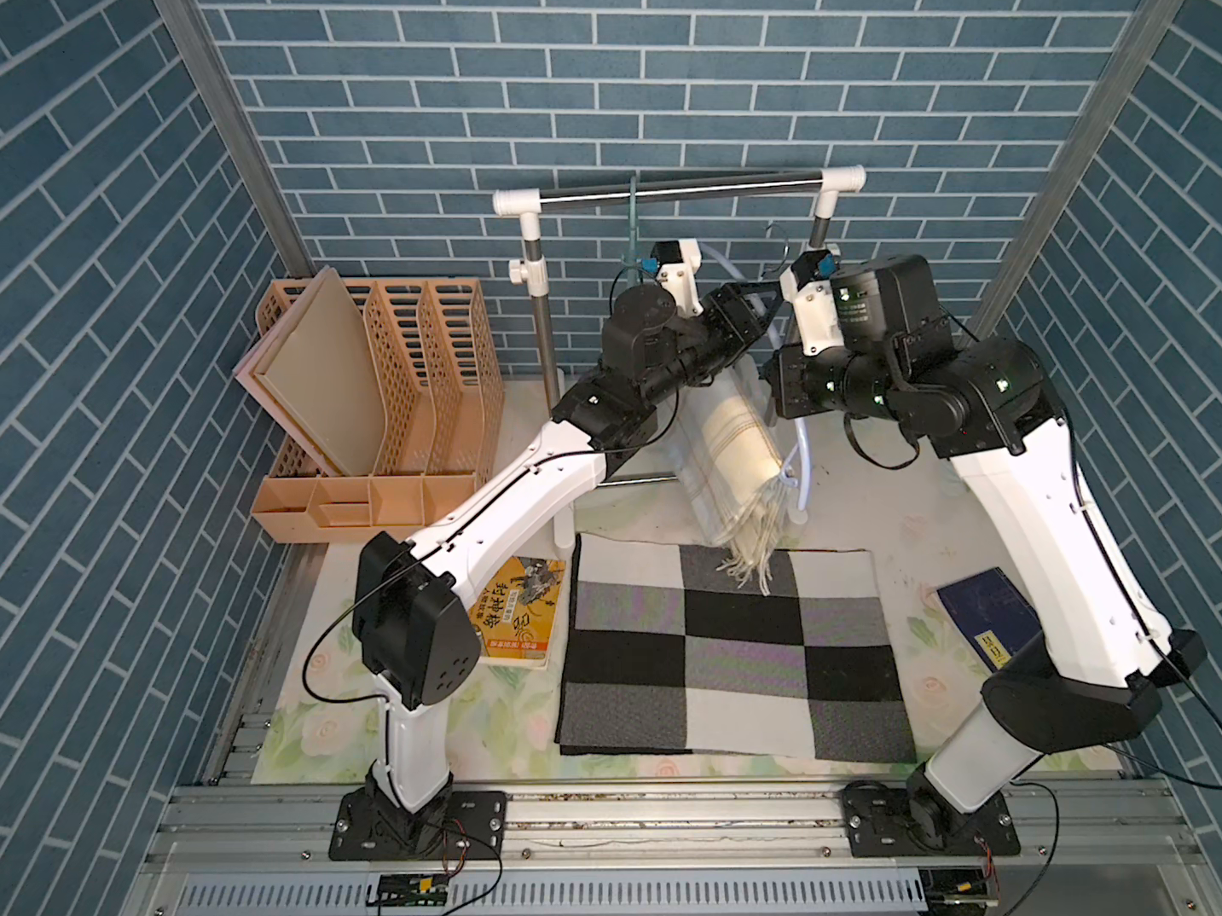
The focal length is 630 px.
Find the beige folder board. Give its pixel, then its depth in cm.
(317, 362), 94.9 cm
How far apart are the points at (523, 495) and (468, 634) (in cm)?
11.7
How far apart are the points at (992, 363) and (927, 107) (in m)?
0.637
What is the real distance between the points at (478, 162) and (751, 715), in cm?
87.4
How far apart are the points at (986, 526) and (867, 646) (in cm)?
33.8
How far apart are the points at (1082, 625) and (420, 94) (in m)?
0.947
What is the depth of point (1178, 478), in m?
0.762
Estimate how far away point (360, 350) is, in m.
0.986
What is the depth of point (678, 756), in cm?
80.8
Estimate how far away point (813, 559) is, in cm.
98.7
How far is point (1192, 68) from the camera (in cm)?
74.9
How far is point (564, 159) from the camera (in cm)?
93.0
